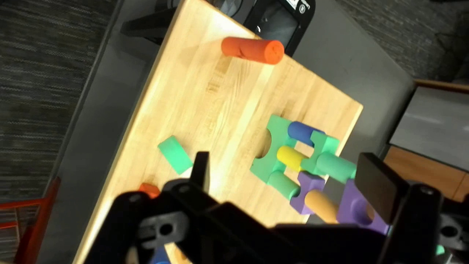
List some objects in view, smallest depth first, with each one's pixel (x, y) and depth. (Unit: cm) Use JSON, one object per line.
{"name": "purple block", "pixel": [352, 208], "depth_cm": 41.2}
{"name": "green cylinder block", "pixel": [341, 169], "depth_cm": 44.5}
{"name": "light orange cylinder block", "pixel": [327, 210], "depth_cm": 46.0}
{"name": "purple block", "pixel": [308, 182], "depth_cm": 50.9}
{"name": "green rectangular block", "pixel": [173, 151], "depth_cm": 51.4}
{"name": "light orange cylinder block", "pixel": [292, 158], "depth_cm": 55.2}
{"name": "green cylinder block", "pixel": [288, 187], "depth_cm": 55.4}
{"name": "black electronic device", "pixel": [286, 21], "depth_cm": 119.5}

